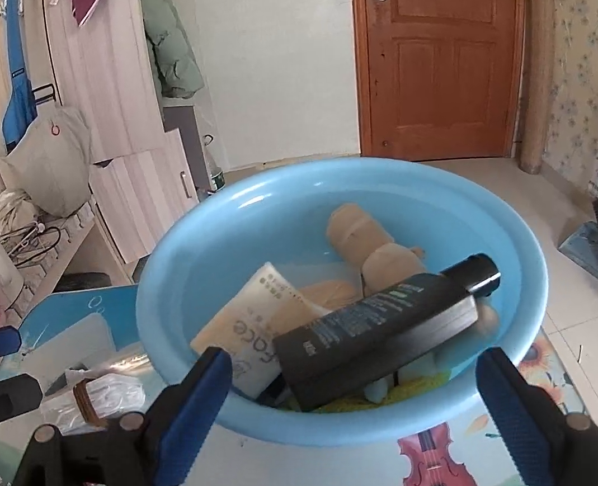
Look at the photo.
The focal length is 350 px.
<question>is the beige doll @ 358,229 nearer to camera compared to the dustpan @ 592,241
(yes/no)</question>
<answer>yes</answer>
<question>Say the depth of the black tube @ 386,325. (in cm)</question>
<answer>14.3 cm</answer>
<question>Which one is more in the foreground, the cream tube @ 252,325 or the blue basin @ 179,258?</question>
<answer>the cream tube</answer>
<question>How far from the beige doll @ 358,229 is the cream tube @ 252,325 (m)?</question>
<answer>0.134 m</answer>
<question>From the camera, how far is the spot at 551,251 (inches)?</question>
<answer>40.2 in</answer>
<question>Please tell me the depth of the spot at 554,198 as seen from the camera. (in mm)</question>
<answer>1280 mm</answer>
